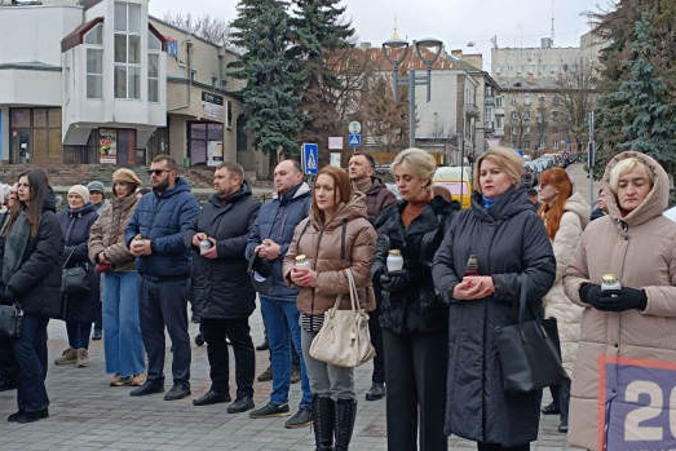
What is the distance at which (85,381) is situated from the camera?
9.98m

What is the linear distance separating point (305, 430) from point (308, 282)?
5.89ft

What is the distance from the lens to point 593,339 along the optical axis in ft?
16.3

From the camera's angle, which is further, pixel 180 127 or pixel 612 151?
pixel 180 127

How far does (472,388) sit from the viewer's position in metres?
4.88

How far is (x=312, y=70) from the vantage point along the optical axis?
2244 inches

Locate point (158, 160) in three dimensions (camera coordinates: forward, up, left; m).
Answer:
(9.15, 0.63, 1.76)

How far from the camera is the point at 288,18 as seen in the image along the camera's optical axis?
5660 centimetres

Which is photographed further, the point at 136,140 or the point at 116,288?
the point at 136,140

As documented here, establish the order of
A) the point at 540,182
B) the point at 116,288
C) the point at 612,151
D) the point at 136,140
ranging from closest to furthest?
the point at 540,182 → the point at 116,288 → the point at 612,151 → the point at 136,140

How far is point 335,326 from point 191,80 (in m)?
53.6

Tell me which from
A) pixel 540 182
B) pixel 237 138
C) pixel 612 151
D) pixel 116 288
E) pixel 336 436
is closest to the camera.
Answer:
pixel 336 436

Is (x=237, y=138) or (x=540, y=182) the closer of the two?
(x=540, y=182)

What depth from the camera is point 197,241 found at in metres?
8.32

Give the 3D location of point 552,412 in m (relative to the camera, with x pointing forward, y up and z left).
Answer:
(8.17, -1.64, -1.88)

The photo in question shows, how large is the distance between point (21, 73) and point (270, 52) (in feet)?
47.2

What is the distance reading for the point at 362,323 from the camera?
20.7ft

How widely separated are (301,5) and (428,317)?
53.9 metres

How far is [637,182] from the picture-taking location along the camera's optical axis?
4949mm

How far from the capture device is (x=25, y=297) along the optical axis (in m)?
8.10

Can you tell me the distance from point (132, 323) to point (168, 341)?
9.48ft

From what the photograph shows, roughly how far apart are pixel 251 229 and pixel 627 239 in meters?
4.11

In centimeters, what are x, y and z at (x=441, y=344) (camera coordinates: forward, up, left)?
(561, -71, -62)
